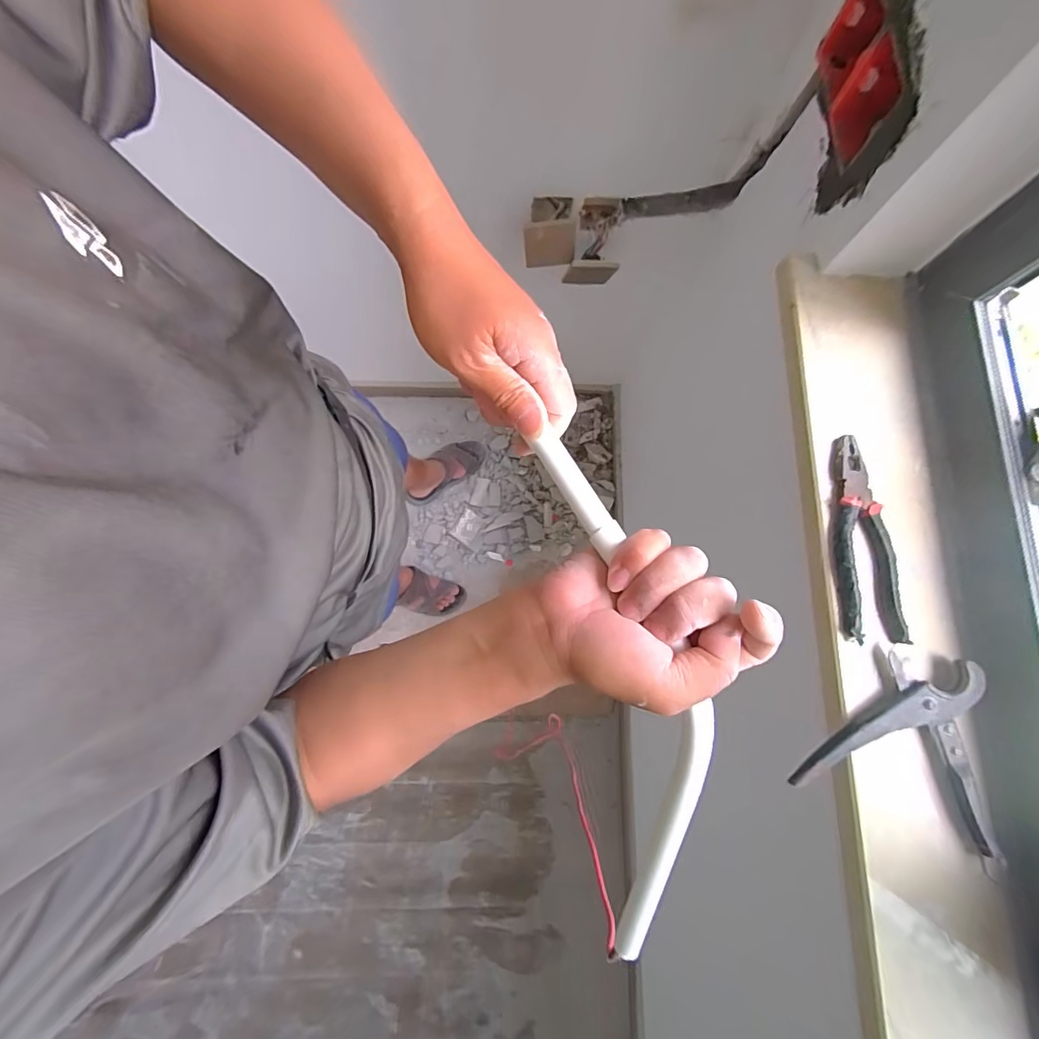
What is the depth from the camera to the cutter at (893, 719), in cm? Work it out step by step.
Opposite edges: (790, 775), (1000, 854)
Actual span parallel to the image plane ≈ 19.4 cm
Span in pixels = √((1000 - 790)² + (854 - 775)²) = 224 px
Focal length ≈ 480 px
Depth = focal length · actual span / span in pixels = 480 · 19.4 / 224 = 41.6 cm
